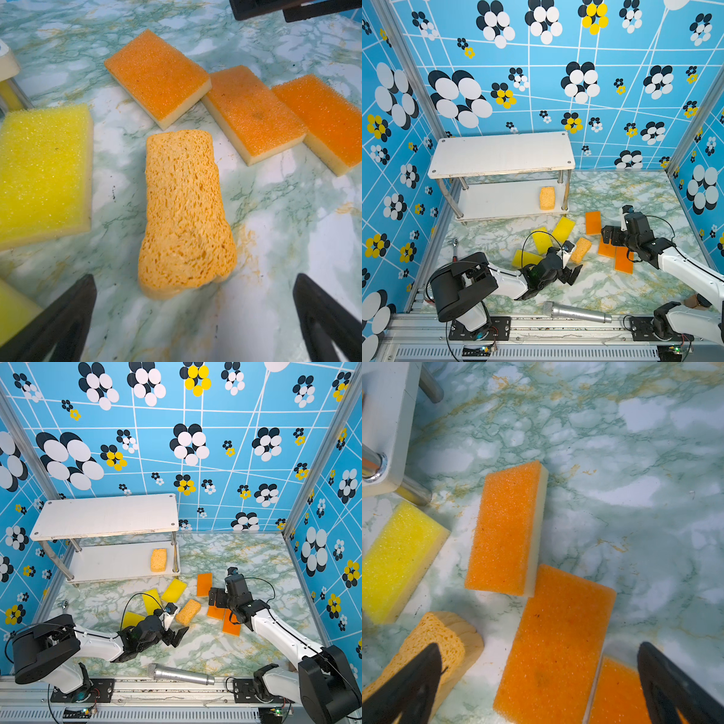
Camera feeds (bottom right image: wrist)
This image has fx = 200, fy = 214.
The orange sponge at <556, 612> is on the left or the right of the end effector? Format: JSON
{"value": "right"}
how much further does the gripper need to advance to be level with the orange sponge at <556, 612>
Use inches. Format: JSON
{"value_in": 2.4}
